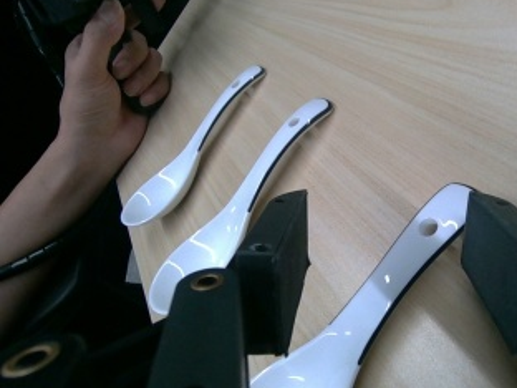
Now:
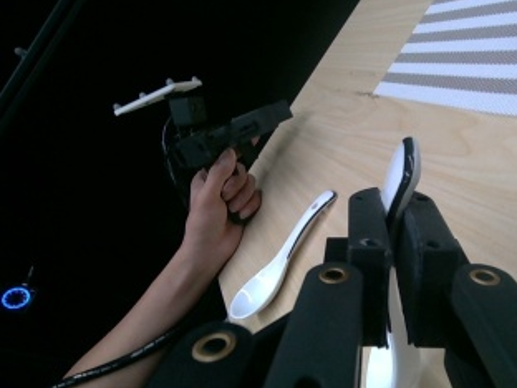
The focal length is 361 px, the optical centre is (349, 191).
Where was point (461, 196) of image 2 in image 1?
[435, 62]
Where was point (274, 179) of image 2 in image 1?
[187, 59]
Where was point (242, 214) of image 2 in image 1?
[144, 100]
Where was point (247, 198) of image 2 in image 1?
[150, 79]
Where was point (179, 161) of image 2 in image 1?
[39, 14]
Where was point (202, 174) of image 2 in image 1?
[79, 38]
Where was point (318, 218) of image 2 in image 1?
[241, 101]
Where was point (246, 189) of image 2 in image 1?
[147, 67]
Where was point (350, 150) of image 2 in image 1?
[286, 14]
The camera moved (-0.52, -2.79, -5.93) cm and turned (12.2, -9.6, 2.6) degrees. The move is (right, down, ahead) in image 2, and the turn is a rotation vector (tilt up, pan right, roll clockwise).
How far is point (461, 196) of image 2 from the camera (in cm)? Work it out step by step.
Same point in image 1: (435, 62)
Lens distortion: small
With the camera's turn undone = (435, 62) rotated by (-12.2, 9.6, -2.6) degrees = (491, 134)
Parallax in y = 134 − 196 = -62 px
Pixels from centre = 134 − 191 = -57 px
Depth = (focal length × move down − pixels from centre × move ahead) ÷ parallax = (361 × (-2.79) − (-57) × (-5.93)) ÷ (-62) = (-1007.19 − 338.01) ÷ (-62) = -1345.2 ÷ (-62) = 21.7 cm
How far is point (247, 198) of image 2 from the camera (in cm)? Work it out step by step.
Same point in image 1: (150, 79)
Lens distortion: small
With the camera's turn undone = (150, 79) rotated by (-12.2, 9.6, -2.6) degrees = (226, 171)
Parallax in y = 171 − 198 = -27 px
Pixels from centre = 171 − 191 = -20 px
Depth = (focal length × move down − pixels from centre × move ahead) ÷ parallax = (361 × (-2.79) − (-20) × (-5.93)) ÷ (-27) = (-1007.19 − 118.6) ÷ (-27) = -1125.79 ÷ (-27) = 41.7 cm
